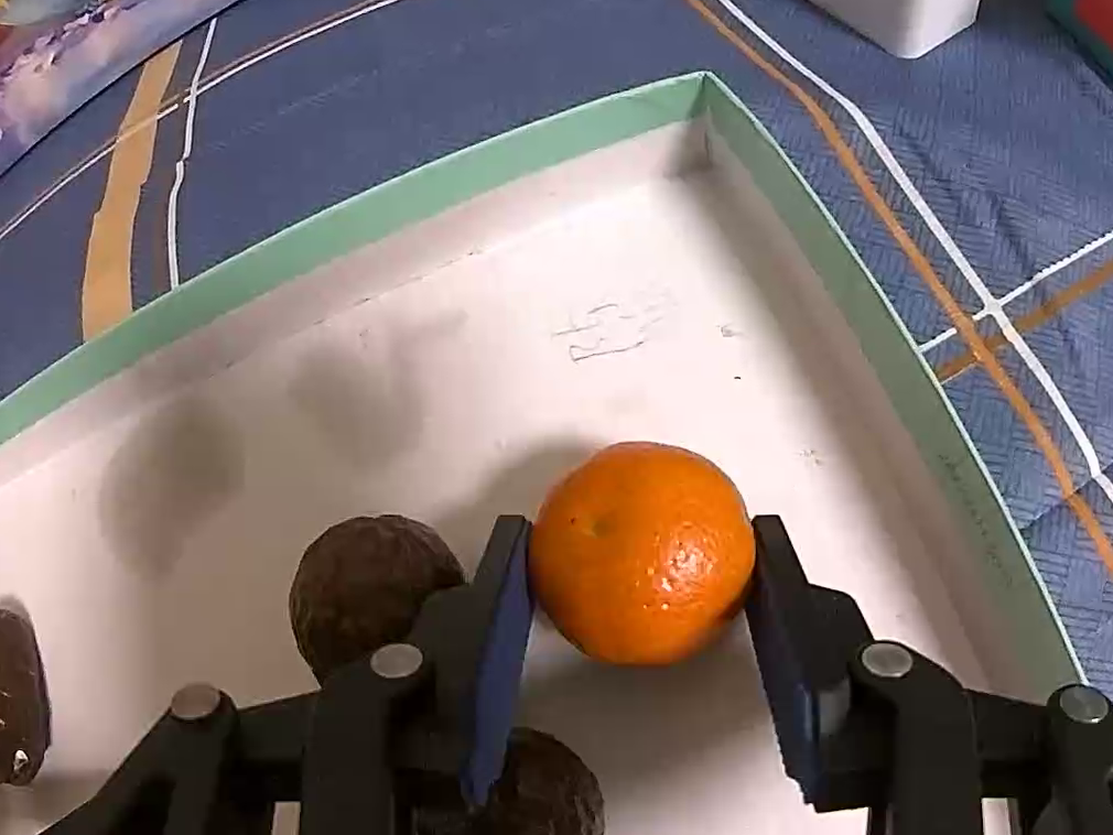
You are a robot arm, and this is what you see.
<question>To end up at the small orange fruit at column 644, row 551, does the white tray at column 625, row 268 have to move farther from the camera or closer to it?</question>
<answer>Closer.</answer>
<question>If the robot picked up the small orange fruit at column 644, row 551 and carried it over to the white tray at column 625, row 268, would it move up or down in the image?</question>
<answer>Up.</answer>
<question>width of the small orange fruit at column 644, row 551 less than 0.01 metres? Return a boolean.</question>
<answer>False</answer>
